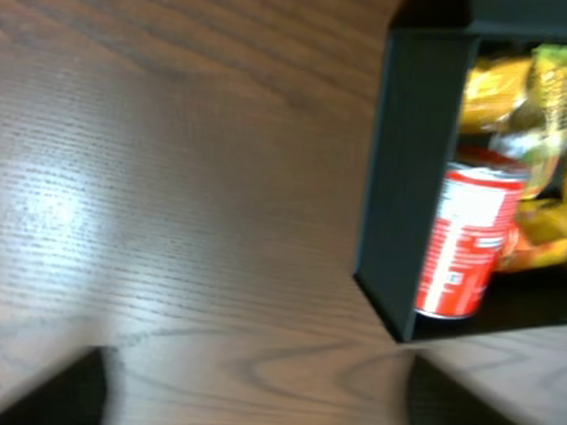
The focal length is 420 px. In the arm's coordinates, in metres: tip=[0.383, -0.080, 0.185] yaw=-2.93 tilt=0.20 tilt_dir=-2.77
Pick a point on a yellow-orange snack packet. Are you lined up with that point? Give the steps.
Yellow-orange snack packet: at (557, 228)
Where the gripper would land: (191, 149)
Offset right in the image: about 0.261 m
Offset up in the image: about -0.057 m
Image right, in the arm's axes = (cos(yaw), sin(yaw)) = (cos(-2.93), sin(-2.93)) = (-0.978, -0.210)
Image up, in the arm's axes = (-sin(yaw), cos(yaw)) = (0.210, -0.978)
Move = offset right * image right + offset up * image up = 0.261 * (-0.978, -0.210) + (-0.057) * (0.210, -0.978) = (-0.267, 0.001) m
New position = tip + move = (0.383, -0.080) + (-0.267, 0.001) = (0.116, -0.079) m
Length of the move = sqrt((-0.267)^2 + 0.001^2) = 0.267 m
Lined up (within 0.02 m)? 0.267 >= 0.02, so no
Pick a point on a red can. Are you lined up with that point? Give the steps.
Red can: at (486, 177)
Where the gripper would land: (191, 149)
Offset right in the image: about 0.161 m
Offset up in the image: about -0.003 m
Image right, in the arm's axes = (cos(yaw), sin(yaw)) = (cos(-2.93), sin(-2.93)) = (-0.978, -0.210)
Image up, in the arm's axes = (-sin(yaw), cos(yaw)) = (0.210, -0.978)
Move = offset right * image right + offset up * image up = 0.161 * (-0.978, -0.210) + (-0.003) * (0.210, -0.978) = (-0.158, -0.031) m
New position = tip + move = (0.383, -0.080) + (-0.158, -0.031) = (0.225, -0.111) m
Length of the move = sqrt((-0.158)^2 + (-0.031)^2) = 0.161 m
Lined up (within 0.02 m)? 0.161 >= 0.02, so no
